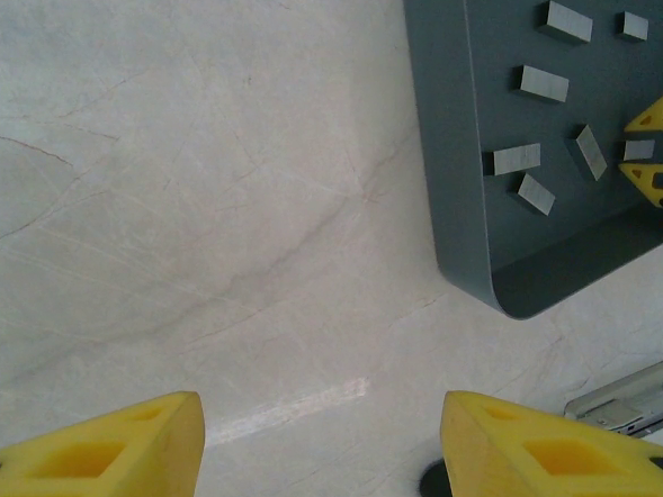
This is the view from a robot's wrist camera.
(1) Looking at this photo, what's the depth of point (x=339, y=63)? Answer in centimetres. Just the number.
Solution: 18.5
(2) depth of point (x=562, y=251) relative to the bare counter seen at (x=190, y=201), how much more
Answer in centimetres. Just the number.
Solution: 10.0
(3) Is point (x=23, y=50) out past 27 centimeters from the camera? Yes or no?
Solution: No
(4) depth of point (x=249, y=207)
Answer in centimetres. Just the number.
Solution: 17.6
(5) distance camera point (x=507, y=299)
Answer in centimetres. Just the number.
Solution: 21.6
